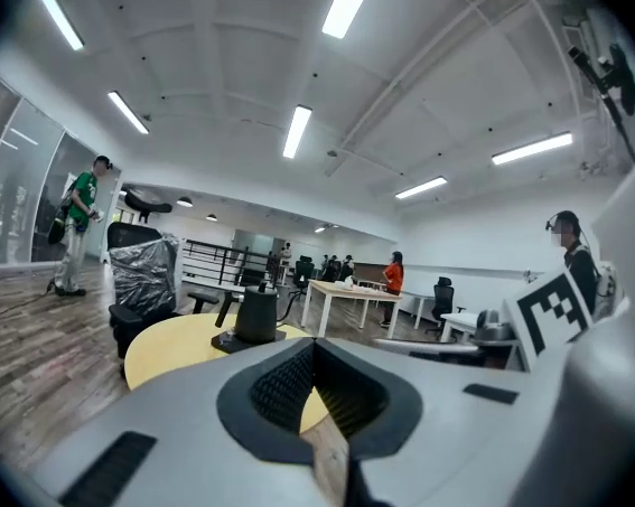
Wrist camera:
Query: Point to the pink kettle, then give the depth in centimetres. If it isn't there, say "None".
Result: None
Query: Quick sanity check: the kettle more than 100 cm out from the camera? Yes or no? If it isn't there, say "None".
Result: No.
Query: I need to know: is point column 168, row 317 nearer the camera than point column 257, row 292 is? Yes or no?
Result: No.
